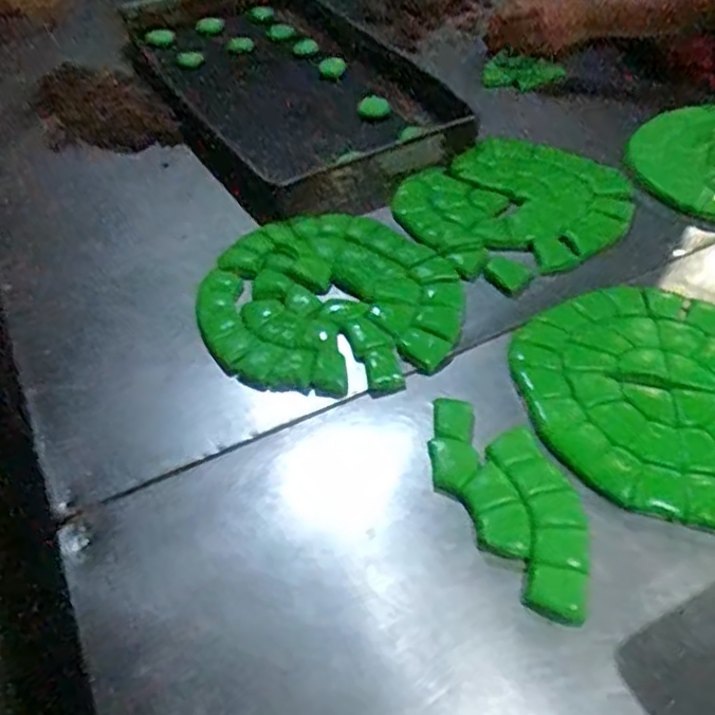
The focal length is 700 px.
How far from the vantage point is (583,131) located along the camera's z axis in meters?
1.379

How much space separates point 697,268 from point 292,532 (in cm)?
62.2

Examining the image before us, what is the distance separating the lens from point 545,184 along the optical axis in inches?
39.18

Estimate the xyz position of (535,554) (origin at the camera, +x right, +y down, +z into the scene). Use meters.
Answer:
(0.160, 0.177, 0.629)

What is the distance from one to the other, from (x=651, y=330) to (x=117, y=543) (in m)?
0.625

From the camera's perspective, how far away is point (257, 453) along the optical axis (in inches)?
29.47

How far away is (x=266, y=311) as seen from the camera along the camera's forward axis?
2.825 feet

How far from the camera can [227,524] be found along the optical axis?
687mm

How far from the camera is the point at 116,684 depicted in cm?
59.2

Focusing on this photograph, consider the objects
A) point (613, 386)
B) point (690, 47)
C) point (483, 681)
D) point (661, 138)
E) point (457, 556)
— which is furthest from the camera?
point (690, 47)

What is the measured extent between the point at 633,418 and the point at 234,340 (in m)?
0.456

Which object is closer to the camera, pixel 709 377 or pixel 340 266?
pixel 709 377

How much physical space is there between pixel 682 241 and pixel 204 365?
64.7 centimetres

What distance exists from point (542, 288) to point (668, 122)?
41.2cm

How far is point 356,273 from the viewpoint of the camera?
89.1cm

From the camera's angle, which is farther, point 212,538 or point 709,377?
point 709,377

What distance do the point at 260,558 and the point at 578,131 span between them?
3.598 ft

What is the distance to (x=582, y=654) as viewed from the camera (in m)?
0.574

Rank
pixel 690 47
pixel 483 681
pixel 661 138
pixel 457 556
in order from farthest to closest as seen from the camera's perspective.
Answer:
pixel 690 47 → pixel 661 138 → pixel 457 556 → pixel 483 681

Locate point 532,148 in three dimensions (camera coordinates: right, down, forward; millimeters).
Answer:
(260, -311, 1041)

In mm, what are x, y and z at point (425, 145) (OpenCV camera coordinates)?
(104, -325, 1072)

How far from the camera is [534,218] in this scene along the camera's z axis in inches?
37.36

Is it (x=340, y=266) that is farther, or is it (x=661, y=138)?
(x=661, y=138)
